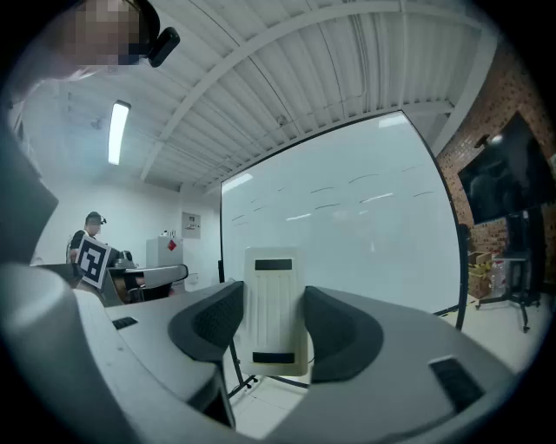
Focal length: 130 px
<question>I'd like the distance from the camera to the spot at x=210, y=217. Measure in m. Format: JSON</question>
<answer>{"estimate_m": 2.89}</answer>
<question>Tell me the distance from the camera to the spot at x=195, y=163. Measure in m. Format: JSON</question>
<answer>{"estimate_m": 2.01}</answer>
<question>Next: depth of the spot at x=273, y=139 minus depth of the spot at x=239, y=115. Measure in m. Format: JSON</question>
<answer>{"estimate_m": 0.48}</answer>
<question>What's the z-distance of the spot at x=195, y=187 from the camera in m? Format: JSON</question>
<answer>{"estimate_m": 2.69}</answer>
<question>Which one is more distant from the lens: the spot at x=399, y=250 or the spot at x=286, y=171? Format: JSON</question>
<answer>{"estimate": "spot at x=286, y=171"}</answer>
